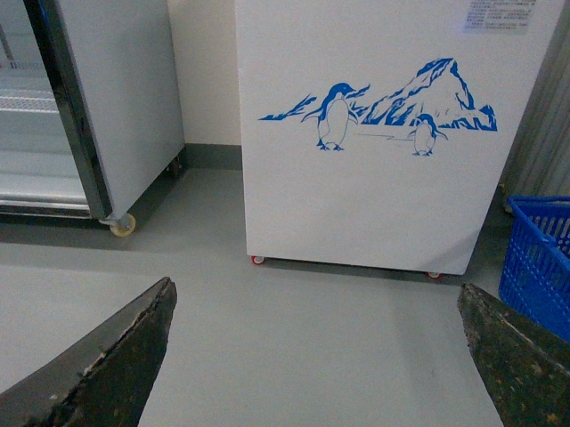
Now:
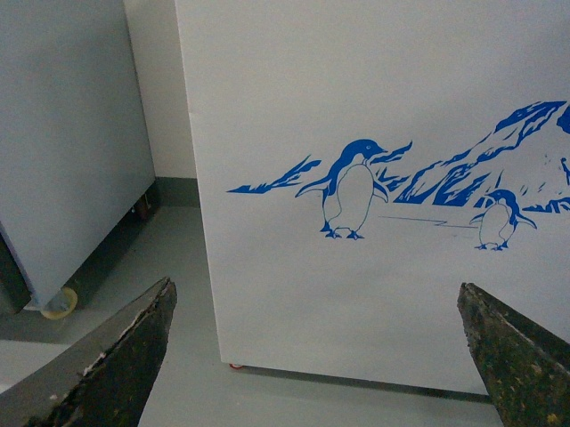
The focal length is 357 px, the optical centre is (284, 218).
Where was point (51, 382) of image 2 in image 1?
on the gripper
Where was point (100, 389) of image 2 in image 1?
on the gripper
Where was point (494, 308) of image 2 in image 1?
on the gripper
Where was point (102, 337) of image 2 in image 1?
on the gripper
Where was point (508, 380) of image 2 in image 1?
on the gripper
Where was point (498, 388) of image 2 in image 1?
on the gripper
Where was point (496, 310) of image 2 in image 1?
on the gripper
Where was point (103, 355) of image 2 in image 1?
on the gripper
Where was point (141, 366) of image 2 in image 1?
on the gripper
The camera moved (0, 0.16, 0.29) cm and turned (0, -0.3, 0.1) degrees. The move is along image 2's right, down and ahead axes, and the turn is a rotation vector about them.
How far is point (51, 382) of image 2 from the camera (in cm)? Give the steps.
In image 1: it moves with the camera, so can't triangulate
Estimated depth ≈ 6.2 cm
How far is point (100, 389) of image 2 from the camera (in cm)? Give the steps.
In image 1: it moves with the camera, so can't triangulate
Estimated depth ≈ 6.6 cm
